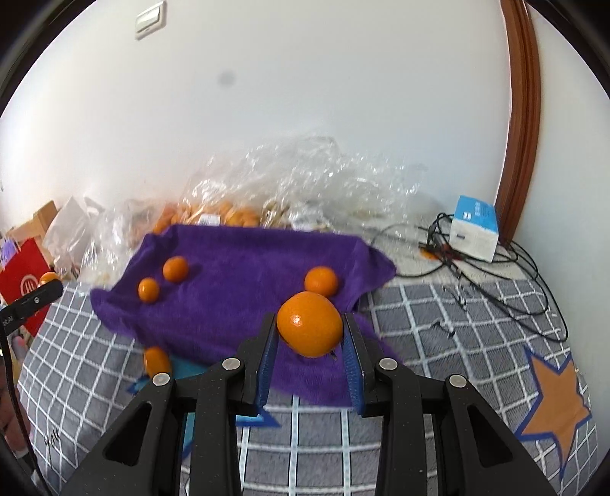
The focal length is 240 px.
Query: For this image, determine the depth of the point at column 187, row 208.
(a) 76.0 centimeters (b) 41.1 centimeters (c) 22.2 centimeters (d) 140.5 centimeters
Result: b
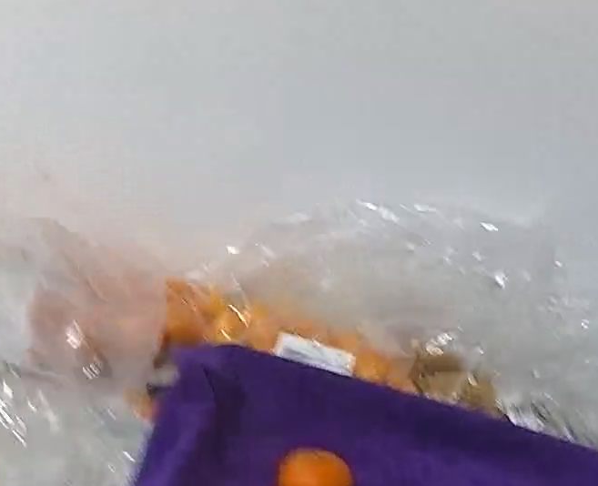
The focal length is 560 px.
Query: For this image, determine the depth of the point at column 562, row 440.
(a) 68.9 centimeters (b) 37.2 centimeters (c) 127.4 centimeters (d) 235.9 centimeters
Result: b
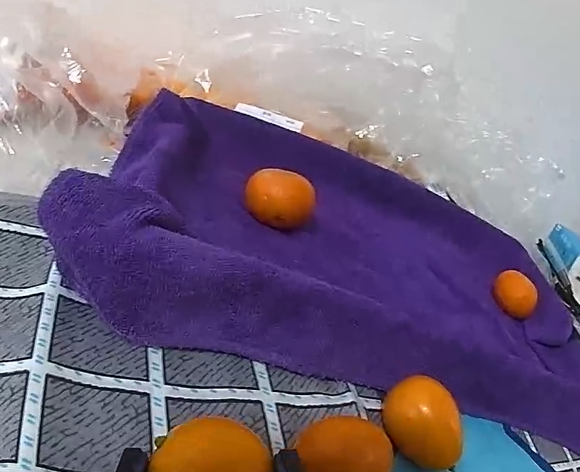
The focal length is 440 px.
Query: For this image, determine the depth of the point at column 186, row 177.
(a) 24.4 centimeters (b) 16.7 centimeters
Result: a
